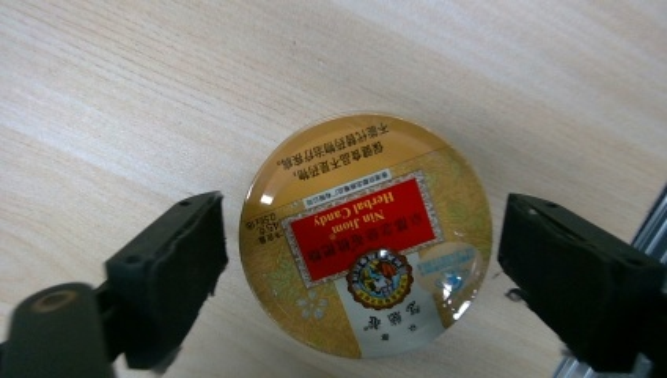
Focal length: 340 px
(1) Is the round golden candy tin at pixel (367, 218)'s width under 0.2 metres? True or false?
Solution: true
